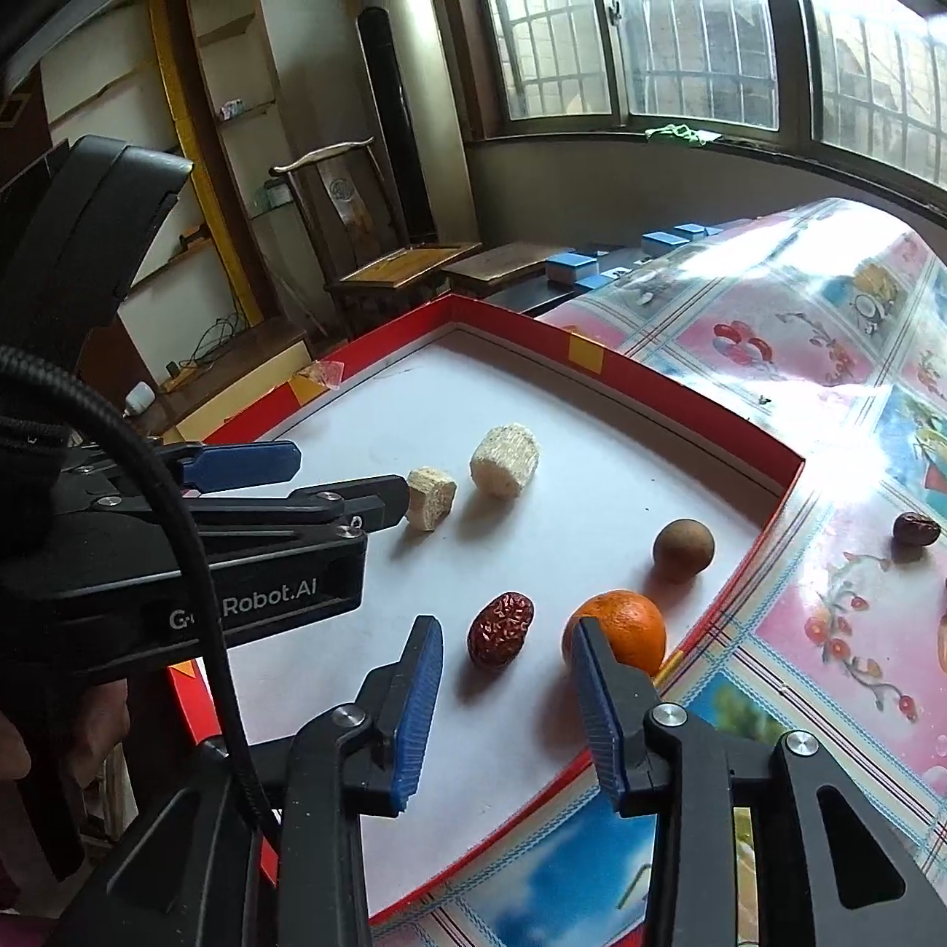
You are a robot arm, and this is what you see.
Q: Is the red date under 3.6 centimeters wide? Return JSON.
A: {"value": true}
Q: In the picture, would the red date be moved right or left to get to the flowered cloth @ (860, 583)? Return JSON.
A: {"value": "right"}
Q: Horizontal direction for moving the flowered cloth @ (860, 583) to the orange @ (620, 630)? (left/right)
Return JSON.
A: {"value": "left"}
